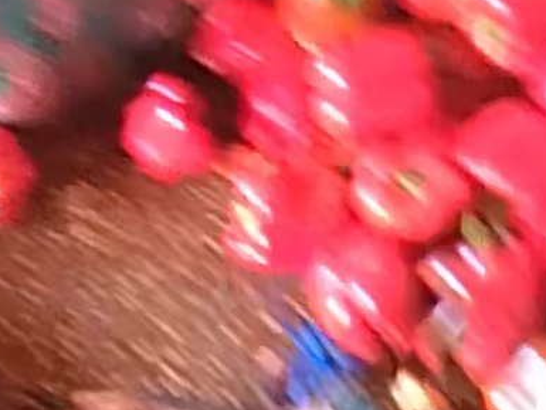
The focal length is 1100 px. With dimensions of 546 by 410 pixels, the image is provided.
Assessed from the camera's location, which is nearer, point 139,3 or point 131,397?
point 131,397

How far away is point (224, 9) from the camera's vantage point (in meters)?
1.074

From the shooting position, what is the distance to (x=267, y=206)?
3.301 ft

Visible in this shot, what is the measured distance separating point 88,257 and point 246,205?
15.2cm

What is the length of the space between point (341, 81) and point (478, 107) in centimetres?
12.4

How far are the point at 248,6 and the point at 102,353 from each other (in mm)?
376

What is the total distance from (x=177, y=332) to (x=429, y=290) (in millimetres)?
221

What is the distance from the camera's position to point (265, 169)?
1027mm

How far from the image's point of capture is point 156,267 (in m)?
0.992

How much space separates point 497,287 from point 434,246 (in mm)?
62

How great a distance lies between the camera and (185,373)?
0.930m

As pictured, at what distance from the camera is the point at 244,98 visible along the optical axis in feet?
3.446

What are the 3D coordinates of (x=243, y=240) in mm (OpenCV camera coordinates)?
(-27, 32, 992)

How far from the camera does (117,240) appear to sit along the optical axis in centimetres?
100.6

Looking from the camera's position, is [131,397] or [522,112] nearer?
[131,397]

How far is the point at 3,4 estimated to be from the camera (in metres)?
0.965

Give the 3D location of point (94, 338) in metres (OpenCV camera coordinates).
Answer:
(-0.156, 0.116, 0.948)

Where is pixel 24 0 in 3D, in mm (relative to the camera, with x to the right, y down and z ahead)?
(-221, -182, 974)

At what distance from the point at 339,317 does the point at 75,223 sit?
269 millimetres

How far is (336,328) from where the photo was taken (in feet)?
2.990
